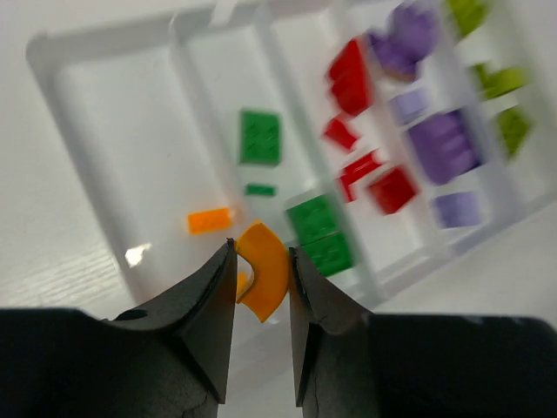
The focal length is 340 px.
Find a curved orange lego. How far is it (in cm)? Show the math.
Position in the image: (265, 270)
Edges: (262, 223), (265, 320)
Size in pixels = √((265 - 262)² + (320 - 223)²) = 97 px
Physical size ≈ 4.0 cm
Distance from the camera = focal length × physical size / size in pixels = 340 × 4.0 / 97 = 14.0 cm
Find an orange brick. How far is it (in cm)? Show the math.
Position in the image: (211, 221)
Edges: (187, 224), (232, 217)
Size in pixels = √((232 - 187)² + (224 - 217)²) = 46 px
Physical size ≈ 3.4 cm
Distance from the camera = focal length × physical size / size in pixels = 340 × 3.4 / 46 = 25.1 cm
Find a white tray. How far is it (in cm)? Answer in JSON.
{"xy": [39, 54], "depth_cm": 22.5}
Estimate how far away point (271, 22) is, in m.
0.28
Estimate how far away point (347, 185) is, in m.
0.30
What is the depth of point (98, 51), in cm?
25.1
